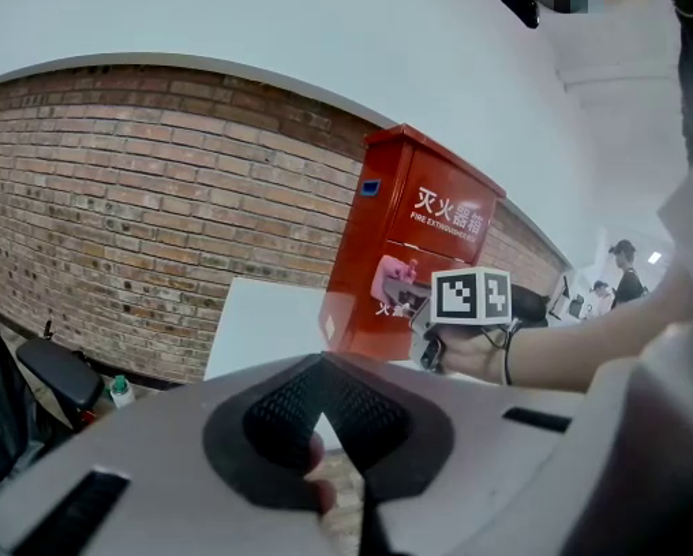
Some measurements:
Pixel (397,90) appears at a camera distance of 52.7 cm.
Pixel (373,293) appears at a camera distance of 40.8 cm.
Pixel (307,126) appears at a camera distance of 59.7 cm.
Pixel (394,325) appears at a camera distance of 49.8 cm.
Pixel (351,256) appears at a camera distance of 49.1 cm.
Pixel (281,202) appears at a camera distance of 67.6 cm.
